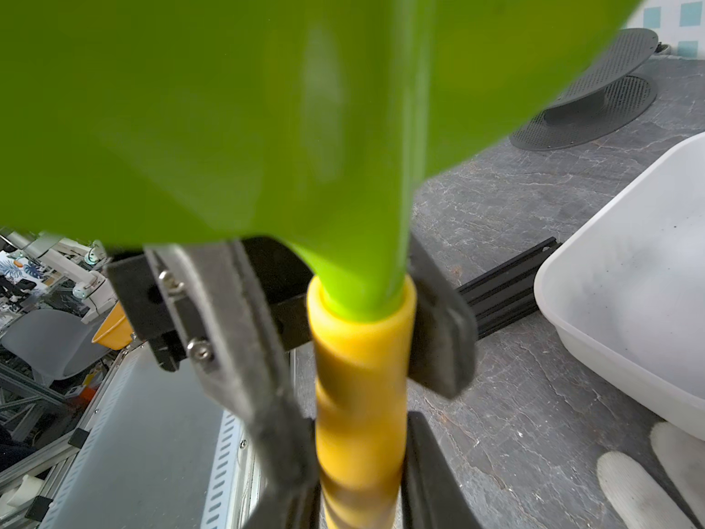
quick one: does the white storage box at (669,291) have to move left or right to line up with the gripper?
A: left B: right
A
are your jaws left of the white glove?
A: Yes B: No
A
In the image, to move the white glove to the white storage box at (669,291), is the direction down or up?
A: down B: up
B
